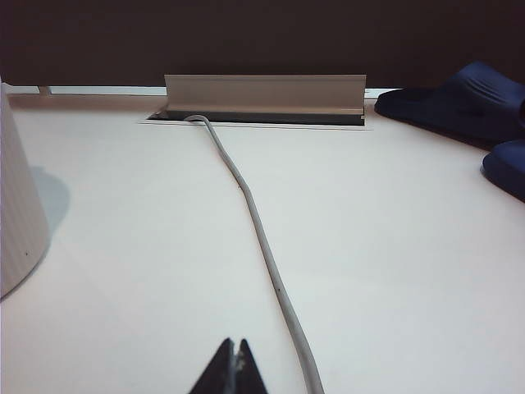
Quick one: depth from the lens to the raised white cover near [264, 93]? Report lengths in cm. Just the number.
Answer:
68.7
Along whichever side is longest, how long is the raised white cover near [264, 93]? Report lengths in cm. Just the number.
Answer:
37.1
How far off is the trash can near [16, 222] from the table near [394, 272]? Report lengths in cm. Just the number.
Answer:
31.0
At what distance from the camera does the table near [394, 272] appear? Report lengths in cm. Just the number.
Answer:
31.3
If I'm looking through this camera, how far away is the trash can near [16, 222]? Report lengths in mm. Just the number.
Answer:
300
